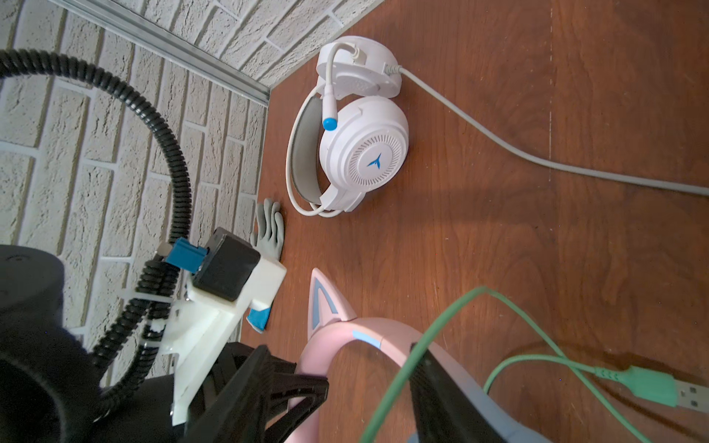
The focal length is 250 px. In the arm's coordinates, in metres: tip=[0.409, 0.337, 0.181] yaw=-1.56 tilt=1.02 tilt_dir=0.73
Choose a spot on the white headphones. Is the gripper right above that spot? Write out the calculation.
White headphones: pixel (360, 153)
Going straight down, the gripper lands at: (399, 339)
Offset right in the image ≈ -0.070 m
Offset up in the image ≈ 0.137 m
Image right, in the arm's axes = (cos(yaw), sin(yaw)) = (cos(-1.56), sin(-1.56)) = (0.011, -1.000)
Image up, in the arm's axes = (-sin(yaw), cos(yaw)) = (1.000, 0.011)
Move = offset right × image right + offset up × image up = -0.070 × (0.011, -1.000) + 0.137 × (1.000, 0.011) = (0.136, 0.072) m
Target = tip + move = (0.409, 0.337) + (0.136, 0.072) = (0.545, 0.409) m
Distance to move = √(0.136² + 0.072²) = 0.154 m
Lined up (within 0.02 m)? 0.154 ≥ 0.02, so no
